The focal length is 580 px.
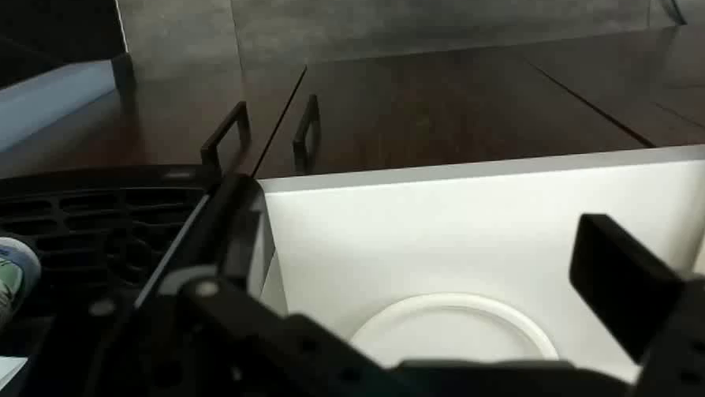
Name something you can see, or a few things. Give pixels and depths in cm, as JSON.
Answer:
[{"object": "plate", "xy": [453, 305], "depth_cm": 57.6}]

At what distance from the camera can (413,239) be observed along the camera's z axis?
556 millimetres

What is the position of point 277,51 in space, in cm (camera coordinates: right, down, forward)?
(-19.1, -37.1, 143.7)

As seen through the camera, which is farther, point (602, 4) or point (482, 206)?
point (602, 4)

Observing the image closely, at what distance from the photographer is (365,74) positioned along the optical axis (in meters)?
1.17

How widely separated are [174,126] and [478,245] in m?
0.55

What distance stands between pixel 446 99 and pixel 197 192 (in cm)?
49.6

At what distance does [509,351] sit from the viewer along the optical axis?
60.3 centimetres

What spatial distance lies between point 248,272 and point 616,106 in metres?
0.75

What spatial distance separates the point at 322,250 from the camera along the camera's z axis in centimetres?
56.5

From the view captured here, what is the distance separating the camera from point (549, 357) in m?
0.59

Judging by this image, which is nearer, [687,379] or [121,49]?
[687,379]

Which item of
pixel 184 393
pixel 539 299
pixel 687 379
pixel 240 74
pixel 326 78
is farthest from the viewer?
pixel 240 74

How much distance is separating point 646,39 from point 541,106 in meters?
0.61

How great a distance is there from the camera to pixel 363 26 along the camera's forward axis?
1.41 metres

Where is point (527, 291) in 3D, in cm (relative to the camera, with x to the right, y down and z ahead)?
(16.7, 8.9, 57.4)

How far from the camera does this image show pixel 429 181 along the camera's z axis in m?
0.53

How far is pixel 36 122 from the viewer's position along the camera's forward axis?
3.245ft
